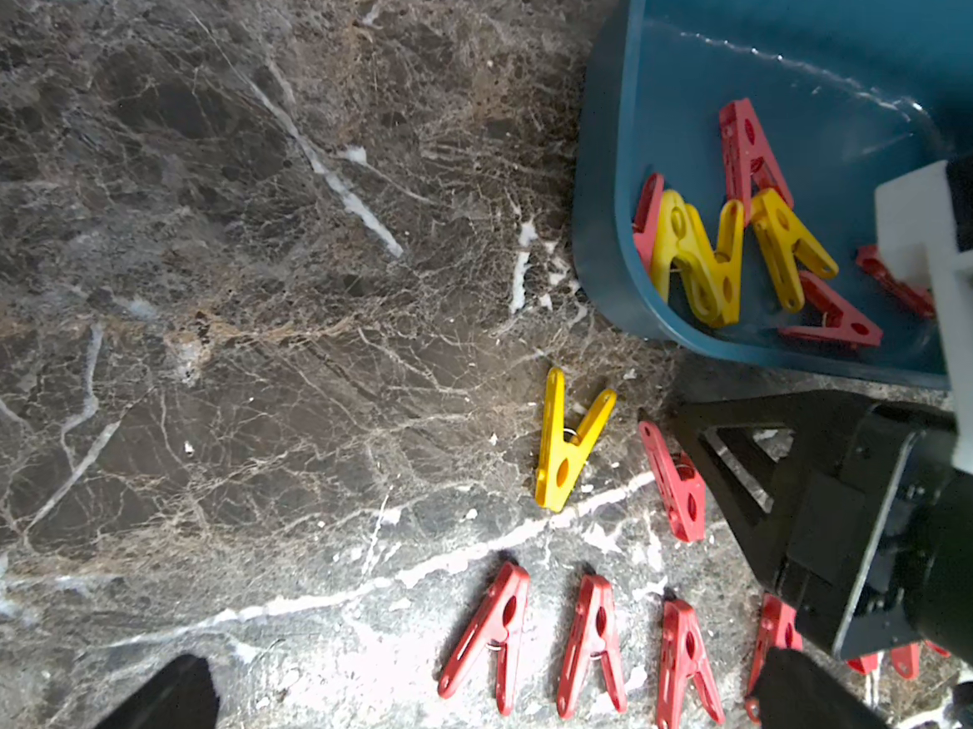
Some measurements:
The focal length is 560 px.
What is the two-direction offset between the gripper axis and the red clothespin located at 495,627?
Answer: Right: 0.007 metres and down: 0.108 metres.
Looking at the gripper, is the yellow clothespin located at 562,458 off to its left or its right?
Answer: Right.
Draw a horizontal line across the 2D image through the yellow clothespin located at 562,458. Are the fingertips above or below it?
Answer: Below.
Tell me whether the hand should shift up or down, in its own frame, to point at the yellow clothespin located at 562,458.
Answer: Down.
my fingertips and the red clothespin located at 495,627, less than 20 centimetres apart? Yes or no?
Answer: Yes.
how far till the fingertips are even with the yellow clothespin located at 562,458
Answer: 0.133 metres.
